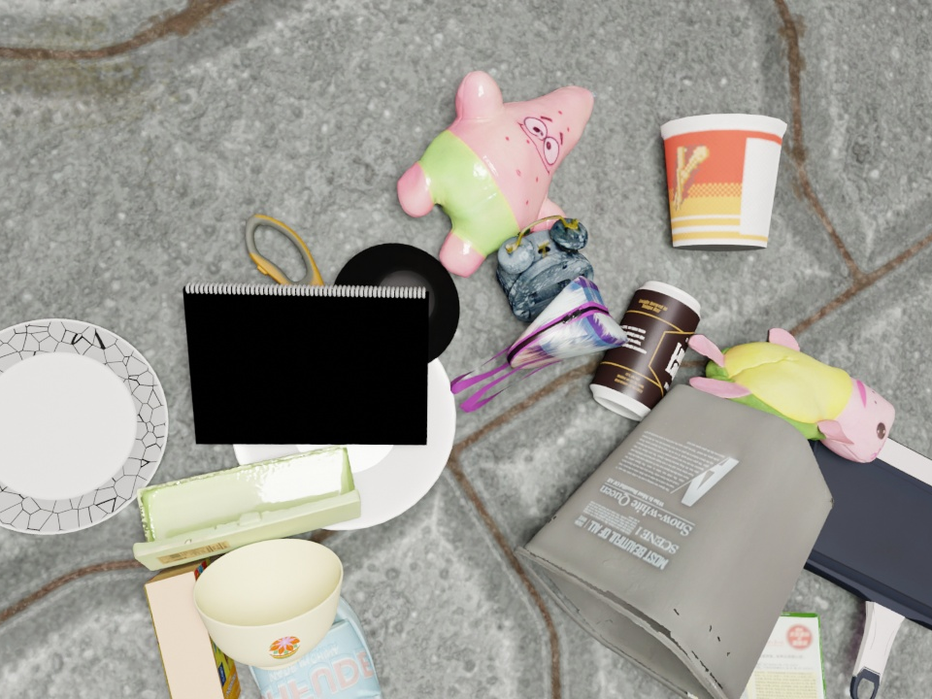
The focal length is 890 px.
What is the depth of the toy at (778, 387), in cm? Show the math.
Edge pixels: (691, 337), (889, 431)
Actual size ≈ 22.0 cm
Size in the image = √((889 − 691)² + (431 − 337)²) = 219 px
Distance = focal length × actual size ÷ size in the image = 890 × 22.0 ÷ 219 = 89.4 cm
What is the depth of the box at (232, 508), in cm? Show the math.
Edge pixels: (133, 548), (357, 492)
Actual size ≈ 20.5 cm
Size in the image = √((357 − 133)² + (548 − 492)²) = 231 px
Distance = focal length × actual size ÷ size in the image = 890 × 20.5 ÷ 231 = 79.0 cm
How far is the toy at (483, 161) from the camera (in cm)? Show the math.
Edge pixels: (578, 86), (456, 276)
Actual size ≈ 21.9 cm
Size in the image = √((578 − 456)² + (276 − 86)²) = 226 px
Distance = focal length × actual size ÷ size in the image = 890 × 21.9 ÷ 226 = 86.2 cm
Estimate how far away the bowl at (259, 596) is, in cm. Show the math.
Edge pixels: (193, 599), (340, 599)
Actual size ≈ 12.2 cm
Size in the image = 340 − 193 = 147 px
Distance = focal length × actual size ÷ size in the image = 890 × 12.2 ÷ 147 = 73.9 cm
